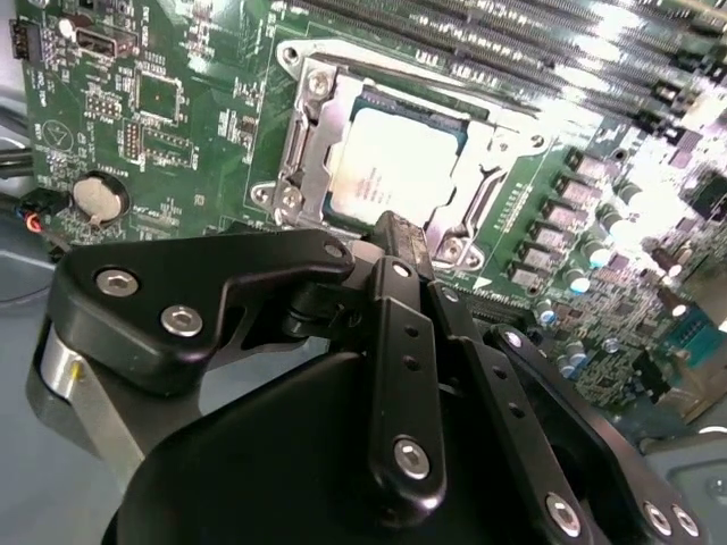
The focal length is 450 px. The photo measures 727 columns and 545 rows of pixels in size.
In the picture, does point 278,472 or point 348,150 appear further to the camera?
point 348,150

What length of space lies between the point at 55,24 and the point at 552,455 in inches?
8.04

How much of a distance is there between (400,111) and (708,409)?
7.31 inches

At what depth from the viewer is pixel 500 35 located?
0.486 feet

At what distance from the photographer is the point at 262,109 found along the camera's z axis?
0.170 m

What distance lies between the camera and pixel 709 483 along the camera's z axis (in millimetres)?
168

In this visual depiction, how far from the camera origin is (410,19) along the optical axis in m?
0.147

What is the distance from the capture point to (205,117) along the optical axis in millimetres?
173

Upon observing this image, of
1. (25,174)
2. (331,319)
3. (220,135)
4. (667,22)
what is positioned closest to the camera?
(331,319)

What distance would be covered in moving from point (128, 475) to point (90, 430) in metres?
0.013

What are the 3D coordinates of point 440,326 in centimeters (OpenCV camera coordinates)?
(1.9, 1.4, 11.2)

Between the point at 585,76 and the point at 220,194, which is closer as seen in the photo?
the point at 585,76

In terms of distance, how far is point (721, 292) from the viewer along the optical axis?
0.583ft

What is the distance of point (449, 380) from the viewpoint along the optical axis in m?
0.101

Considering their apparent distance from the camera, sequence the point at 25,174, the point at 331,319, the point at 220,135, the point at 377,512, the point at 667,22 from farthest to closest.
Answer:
the point at 25,174 > the point at 220,135 > the point at 667,22 > the point at 331,319 > the point at 377,512

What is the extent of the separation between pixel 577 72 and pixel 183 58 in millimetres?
139

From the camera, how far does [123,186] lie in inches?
7.55

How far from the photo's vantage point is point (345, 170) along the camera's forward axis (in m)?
0.173

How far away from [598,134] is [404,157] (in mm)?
72

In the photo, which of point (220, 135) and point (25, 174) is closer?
point (220, 135)

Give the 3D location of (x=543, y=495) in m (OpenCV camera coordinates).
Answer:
(0.028, 0.035, 0.068)

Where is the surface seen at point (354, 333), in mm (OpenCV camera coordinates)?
(-2, 16, 109)

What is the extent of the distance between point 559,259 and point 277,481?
6.64 inches
